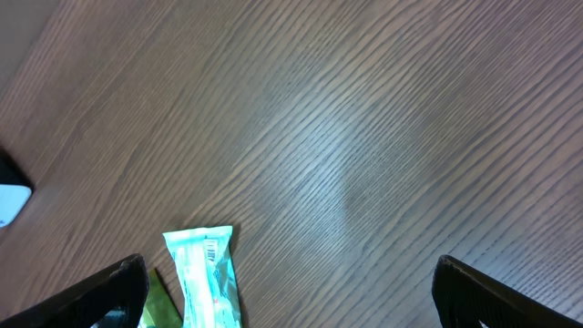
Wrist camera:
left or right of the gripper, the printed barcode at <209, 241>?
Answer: Left.
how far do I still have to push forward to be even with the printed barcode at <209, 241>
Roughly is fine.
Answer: Approximately 19 centimetres.
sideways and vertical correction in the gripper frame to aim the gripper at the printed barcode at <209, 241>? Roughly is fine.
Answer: Left: 9 centimetres, down: 15 centimetres.
